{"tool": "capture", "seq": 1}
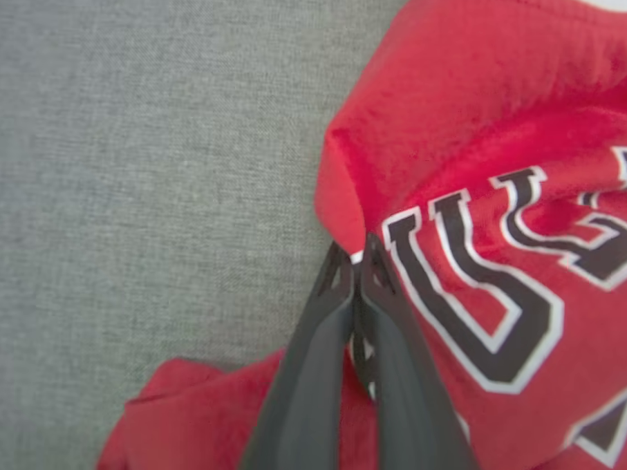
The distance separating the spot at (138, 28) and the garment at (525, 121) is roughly 6 inches.
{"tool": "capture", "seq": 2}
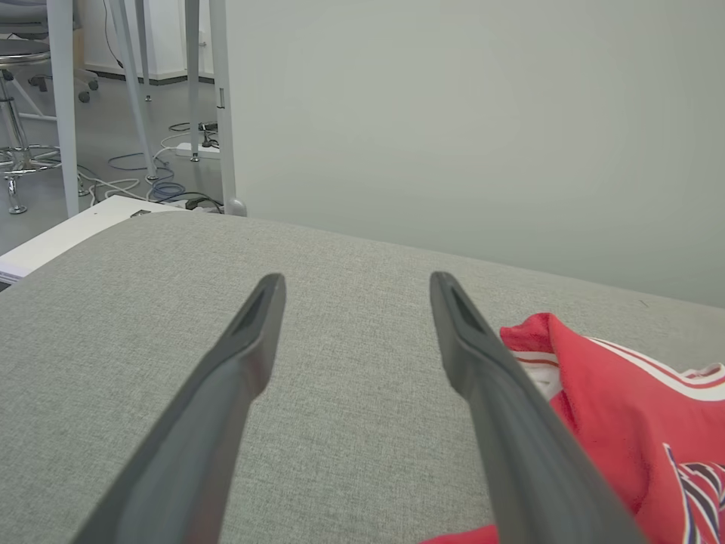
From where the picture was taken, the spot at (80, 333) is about 11 inches away.
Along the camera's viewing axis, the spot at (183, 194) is 48 inches out.
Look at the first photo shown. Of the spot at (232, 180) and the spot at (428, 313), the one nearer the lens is the spot at (428, 313).
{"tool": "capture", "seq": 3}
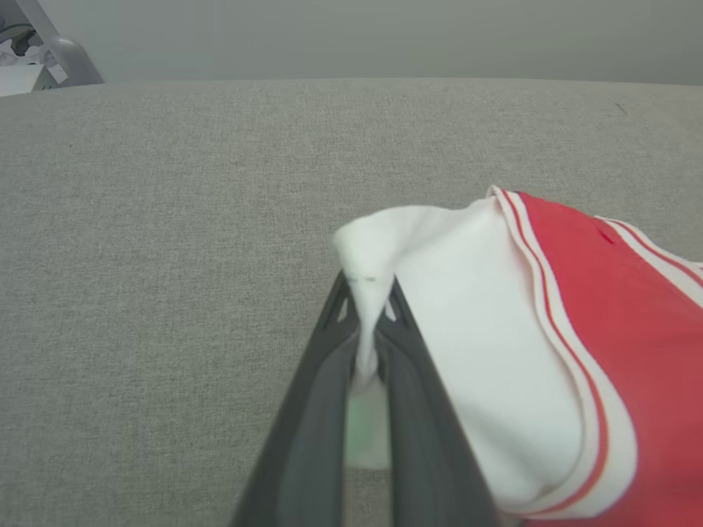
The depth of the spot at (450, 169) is 10 inches.
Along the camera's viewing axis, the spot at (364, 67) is 20 inches out.
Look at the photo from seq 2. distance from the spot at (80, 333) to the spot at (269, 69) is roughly 20 inches
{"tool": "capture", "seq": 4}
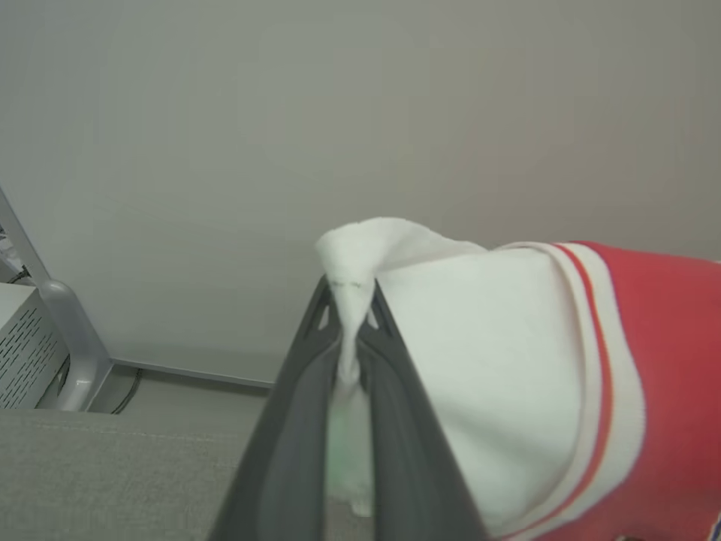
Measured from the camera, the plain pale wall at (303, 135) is 11 inches away.
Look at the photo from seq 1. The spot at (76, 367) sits 4 inches from the camera.
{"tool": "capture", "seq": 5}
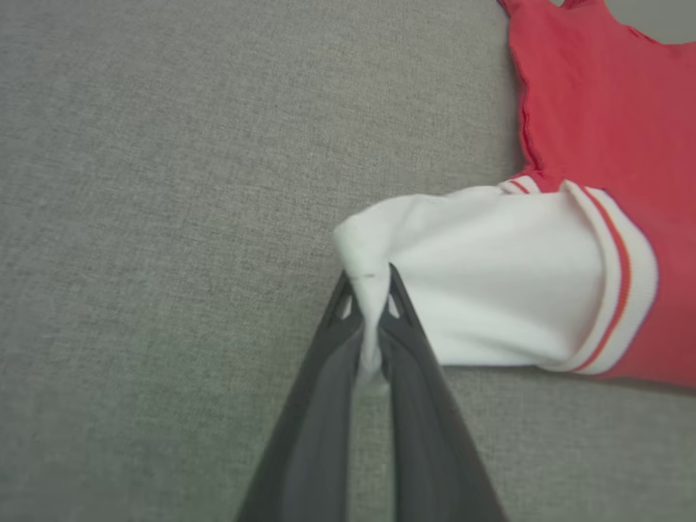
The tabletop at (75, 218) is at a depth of 5 inches.
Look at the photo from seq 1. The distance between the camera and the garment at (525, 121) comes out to 4 inches.
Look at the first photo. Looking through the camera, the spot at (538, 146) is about 4 inches away.
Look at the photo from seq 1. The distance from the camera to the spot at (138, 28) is 5 inches.
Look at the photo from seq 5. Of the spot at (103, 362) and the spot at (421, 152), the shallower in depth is the spot at (103, 362).
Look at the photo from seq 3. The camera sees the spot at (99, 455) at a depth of 7 inches.
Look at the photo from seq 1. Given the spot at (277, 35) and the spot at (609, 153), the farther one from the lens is the spot at (277, 35).
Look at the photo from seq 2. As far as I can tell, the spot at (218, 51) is 23 inches from the camera.
